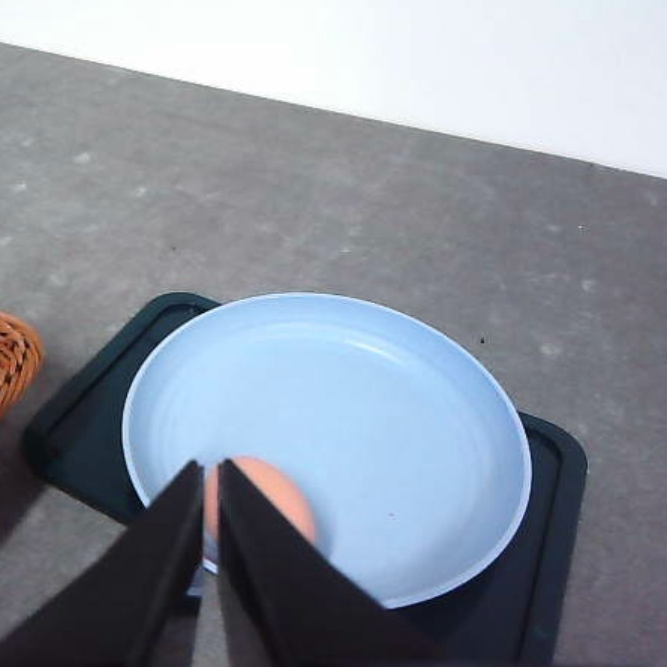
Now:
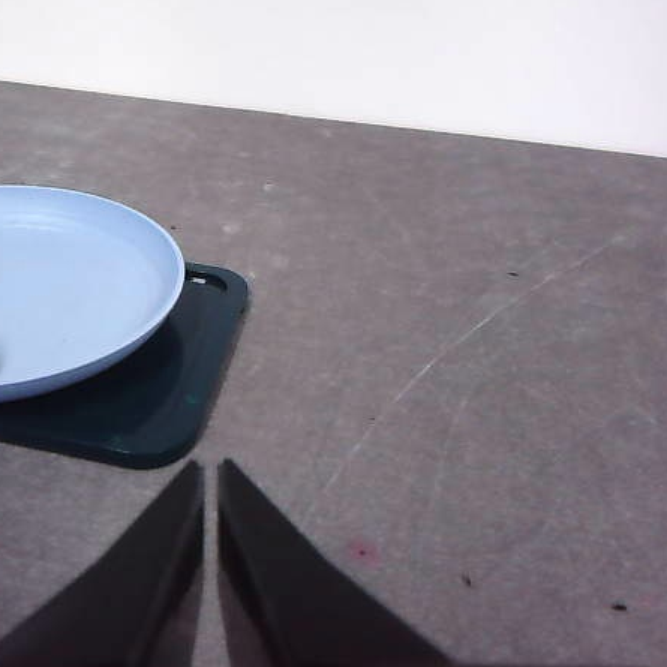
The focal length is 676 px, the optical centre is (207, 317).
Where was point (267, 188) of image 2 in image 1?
[587, 286]
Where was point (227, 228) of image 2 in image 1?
[545, 349]
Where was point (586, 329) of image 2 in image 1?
out of view
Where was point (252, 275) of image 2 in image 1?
[582, 429]
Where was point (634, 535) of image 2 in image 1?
out of view
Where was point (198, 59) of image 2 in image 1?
[502, 94]
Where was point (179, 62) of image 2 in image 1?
[477, 95]
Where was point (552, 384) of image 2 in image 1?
out of view
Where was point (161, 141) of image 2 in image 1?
[454, 201]
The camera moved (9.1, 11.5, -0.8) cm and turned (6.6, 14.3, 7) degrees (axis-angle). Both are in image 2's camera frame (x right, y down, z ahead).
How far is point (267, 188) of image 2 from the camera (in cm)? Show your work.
Same point in image 1: (587, 286)
Lens distortion: small
Corrected for the turn = (587, 286) rotated by (-6.6, -14.3, -7) degrees = (387, 331)
Shift in y = 331 − 188 = 143 px
Pixels from centre = 331 − 317 = 14 px
Depth = (focal length × move down − pixels from centre × move ahead) ÷ shift = (676 × 11.5 − 14 × (-0.8)) ÷ 143 = (7774 − (-11.2)) ÷ 143 = 7785.2 ÷ 143 = 54.4 cm
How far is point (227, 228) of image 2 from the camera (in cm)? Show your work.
Same point in image 1: (545, 349)
Lens distortion: small
Corrected for the turn = (545, 349) rotated by (-6.6, -14.3, -7) degrees = (362, 393)
Shift in y = 393 − 228 = 165 px
Pixels from centre = 393 − 317 = 76 px
Depth = (focal length × move down − pixels from centre × move ahead) ÷ shift = (676 × 11.5 − 76 × (-0.8)) ÷ 165 = (7774 − (-60.8)) ÷ 165 = 7834.8 ÷ 165 = 47.5 cm
